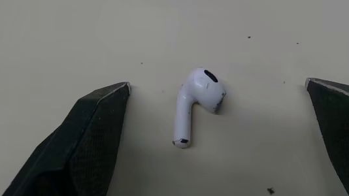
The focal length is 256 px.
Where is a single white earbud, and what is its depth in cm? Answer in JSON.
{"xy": [199, 86], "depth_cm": 10.5}
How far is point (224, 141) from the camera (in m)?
0.10
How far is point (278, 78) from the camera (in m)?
0.12
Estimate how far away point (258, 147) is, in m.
0.10
